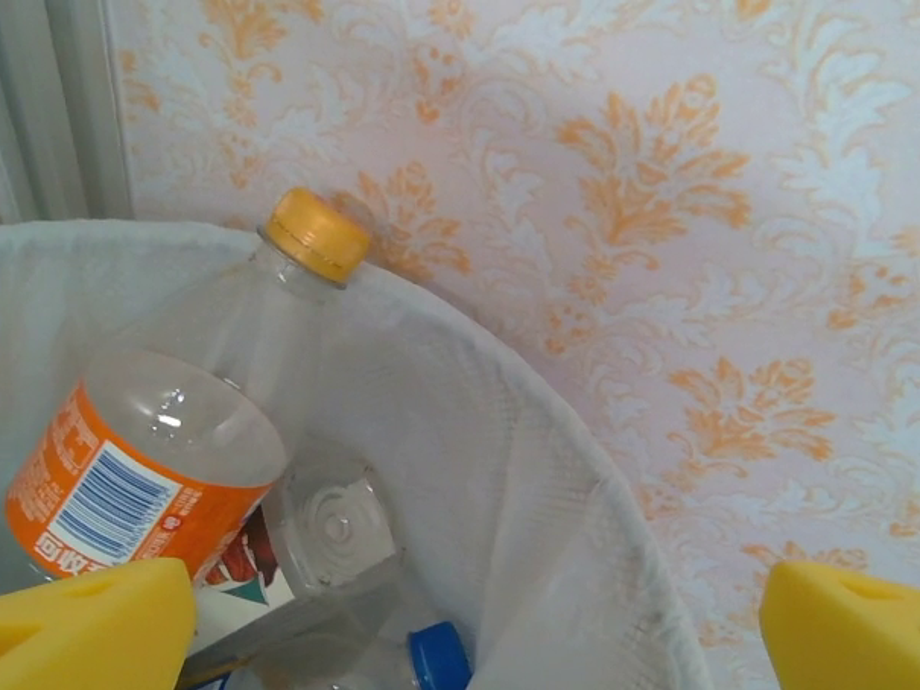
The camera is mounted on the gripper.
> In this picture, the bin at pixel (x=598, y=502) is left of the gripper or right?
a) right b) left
a)
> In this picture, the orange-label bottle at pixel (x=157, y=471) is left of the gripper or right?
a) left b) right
a)
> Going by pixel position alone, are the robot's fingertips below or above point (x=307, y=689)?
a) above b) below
a)
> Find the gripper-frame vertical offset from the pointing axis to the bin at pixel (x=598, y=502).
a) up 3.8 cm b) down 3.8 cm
b)
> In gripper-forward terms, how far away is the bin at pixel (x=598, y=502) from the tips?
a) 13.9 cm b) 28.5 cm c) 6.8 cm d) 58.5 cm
c)
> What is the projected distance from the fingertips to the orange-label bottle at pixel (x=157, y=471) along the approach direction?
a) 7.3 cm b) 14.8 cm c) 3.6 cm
a)
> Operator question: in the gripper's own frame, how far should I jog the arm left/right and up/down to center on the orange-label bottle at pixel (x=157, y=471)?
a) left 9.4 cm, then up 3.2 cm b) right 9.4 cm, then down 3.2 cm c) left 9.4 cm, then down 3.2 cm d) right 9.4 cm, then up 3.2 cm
c)
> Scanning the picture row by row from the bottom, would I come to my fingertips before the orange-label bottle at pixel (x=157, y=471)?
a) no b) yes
b)
